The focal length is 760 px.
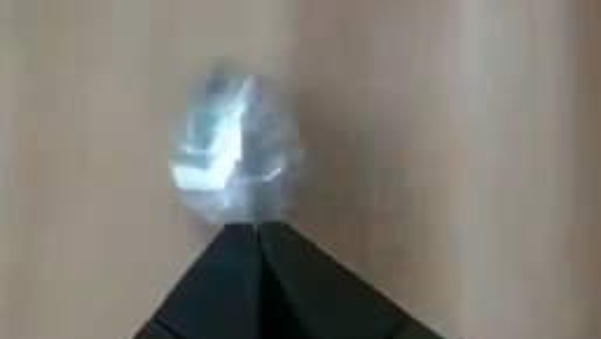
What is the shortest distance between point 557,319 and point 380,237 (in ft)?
0.143

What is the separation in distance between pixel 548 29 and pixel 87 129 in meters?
0.121

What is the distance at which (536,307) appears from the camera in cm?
18.6

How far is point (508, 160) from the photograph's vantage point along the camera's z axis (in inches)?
7.60

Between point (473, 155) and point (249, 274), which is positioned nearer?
point (249, 274)

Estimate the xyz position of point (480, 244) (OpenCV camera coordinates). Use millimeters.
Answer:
(42, 18, 189)

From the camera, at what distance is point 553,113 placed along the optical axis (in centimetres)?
19.4

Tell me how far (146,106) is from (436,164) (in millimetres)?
76

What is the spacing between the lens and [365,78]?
0.651 feet

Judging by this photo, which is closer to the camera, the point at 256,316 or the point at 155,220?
the point at 256,316

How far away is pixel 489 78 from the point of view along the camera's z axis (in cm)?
19.7

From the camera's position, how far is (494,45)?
19.8 centimetres

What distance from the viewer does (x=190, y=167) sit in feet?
0.639

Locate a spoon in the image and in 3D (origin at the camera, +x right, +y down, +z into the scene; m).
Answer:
(235, 148), at (-0.017, -0.005, 0.189)

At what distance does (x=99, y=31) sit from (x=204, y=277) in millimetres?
138

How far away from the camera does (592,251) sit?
0.617 ft

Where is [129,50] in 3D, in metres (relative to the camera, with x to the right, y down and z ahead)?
(-0.047, -0.033, 0.203)
